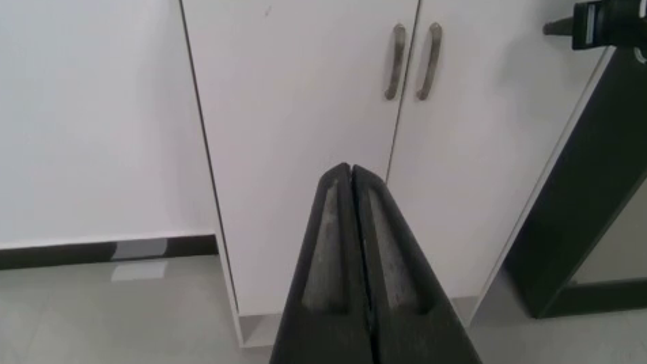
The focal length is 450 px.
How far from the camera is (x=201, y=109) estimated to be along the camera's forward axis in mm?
589

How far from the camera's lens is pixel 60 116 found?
0.82 meters

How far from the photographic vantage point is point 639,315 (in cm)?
113.9

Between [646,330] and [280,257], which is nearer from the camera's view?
[280,257]

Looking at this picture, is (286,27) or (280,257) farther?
(280,257)

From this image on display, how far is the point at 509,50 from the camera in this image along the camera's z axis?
0.60m

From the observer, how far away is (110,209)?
99.1cm

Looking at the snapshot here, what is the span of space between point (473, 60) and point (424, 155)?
0.17m

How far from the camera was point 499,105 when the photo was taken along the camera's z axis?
665 millimetres

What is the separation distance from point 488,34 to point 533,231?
27.89 inches

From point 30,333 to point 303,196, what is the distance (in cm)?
72.6

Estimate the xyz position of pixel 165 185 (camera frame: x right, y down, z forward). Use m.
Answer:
(-0.351, 0.008, 0.969)

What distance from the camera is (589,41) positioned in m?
0.48

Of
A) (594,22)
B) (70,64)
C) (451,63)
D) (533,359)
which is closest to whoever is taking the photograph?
(594,22)

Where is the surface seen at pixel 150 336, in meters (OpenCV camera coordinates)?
(-0.391, 0.348, 0.970)

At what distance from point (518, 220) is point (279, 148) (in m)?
0.49

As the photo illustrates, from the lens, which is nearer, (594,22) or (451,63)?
(594,22)

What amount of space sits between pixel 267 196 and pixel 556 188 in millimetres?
717

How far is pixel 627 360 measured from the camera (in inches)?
41.31

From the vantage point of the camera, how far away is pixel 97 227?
1017 mm

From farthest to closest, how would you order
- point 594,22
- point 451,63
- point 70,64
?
point 70,64 → point 451,63 → point 594,22

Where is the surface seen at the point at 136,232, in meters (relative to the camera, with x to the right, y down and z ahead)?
(-0.451, 0.124, 1.049)

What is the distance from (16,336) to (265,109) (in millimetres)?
813
